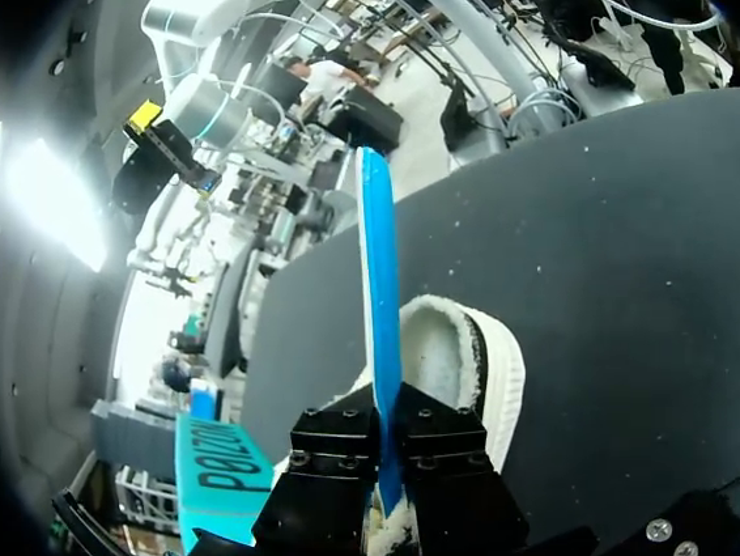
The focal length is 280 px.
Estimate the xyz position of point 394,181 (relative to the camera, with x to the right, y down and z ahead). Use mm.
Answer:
(161, -668, 1825)

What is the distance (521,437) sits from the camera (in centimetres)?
12.0

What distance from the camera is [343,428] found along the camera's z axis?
0.072 meters

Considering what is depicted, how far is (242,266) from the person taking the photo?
1212mm

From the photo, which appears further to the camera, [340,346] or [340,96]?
[340,96]

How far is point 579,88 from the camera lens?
0.545m

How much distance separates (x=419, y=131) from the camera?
1834 mm

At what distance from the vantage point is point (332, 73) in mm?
2041

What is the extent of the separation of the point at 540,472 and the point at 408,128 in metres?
2.298

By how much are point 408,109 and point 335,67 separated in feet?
2.764

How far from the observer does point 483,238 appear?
195 millimetres

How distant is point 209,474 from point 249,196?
3.384 m

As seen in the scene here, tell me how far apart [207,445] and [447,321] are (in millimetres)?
434

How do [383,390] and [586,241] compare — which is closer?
[383,390]

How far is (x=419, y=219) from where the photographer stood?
0.266 metres

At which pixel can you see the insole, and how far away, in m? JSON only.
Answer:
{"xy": [378, 293], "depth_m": 0.092}

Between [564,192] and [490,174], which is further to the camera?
[490,174]

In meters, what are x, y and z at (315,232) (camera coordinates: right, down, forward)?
(-0.475, -0.400, 2.370)
